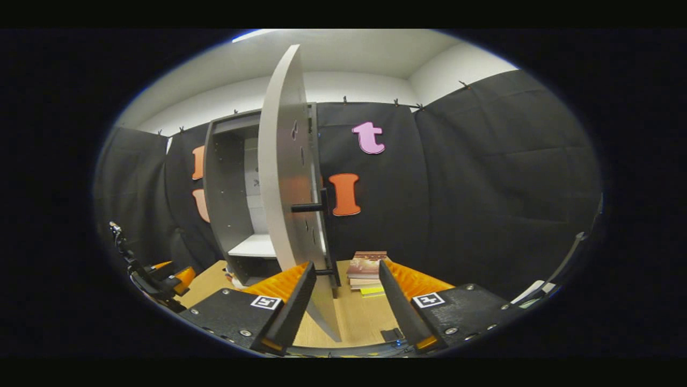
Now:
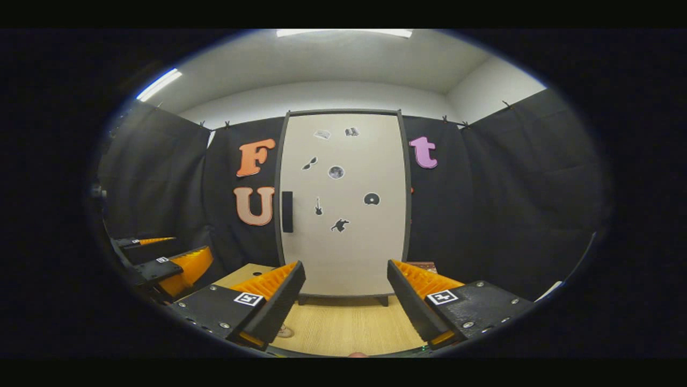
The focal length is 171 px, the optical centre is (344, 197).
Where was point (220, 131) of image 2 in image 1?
[176, 137]
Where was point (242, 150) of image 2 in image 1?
[195, 154]
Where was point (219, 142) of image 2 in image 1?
[176, 147]
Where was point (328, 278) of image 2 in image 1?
hidden
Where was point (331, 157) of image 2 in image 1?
hidden
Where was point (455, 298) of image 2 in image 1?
on the gripper
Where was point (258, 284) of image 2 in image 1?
on the gripper
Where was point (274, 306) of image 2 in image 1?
on the gripper
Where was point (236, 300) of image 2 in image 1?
on the gripper
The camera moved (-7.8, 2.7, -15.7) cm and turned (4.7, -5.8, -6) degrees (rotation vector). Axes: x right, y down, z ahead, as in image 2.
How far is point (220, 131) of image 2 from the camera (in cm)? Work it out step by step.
Same point in image 1: (176, 137)
Lens distortion: too large to triangulate
Depth by eye ≈ 83.3 cm
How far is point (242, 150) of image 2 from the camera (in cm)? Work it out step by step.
Same point in image 1: (195, 154)
Lens distortion: too large to triangulate
Depth by eye ≈ 89.3 cm
